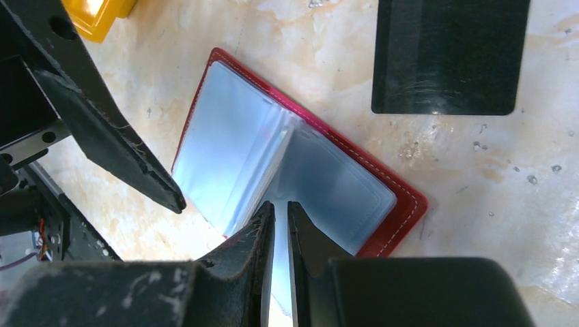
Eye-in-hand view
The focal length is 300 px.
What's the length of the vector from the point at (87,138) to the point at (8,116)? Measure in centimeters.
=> 4.3 cm
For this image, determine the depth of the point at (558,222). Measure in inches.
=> 4.0 in
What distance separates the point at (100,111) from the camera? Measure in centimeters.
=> 11.1 cm
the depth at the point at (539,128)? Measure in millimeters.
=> 102 mm
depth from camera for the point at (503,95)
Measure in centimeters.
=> 10.7 cm
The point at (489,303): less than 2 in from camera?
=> yes
